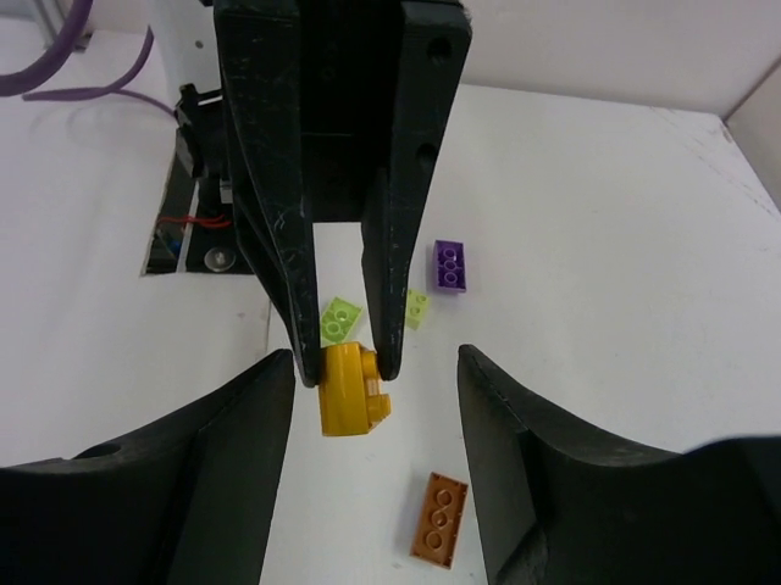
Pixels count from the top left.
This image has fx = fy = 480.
If this image were spun half a turn, would the gripper appear left of the purple brick @ (448, 252)?

No.

For which would a laser rangefinder at the camera measure a shorter light flight time: the yellow lego @ (354, 407) or the purple brick @ (448, 252)?

The yellow lego.

Would you disagree or agree with calling it a mistake to say the purple brick @ (448, 252) is left of the gripper from the camera's view?

Agree.

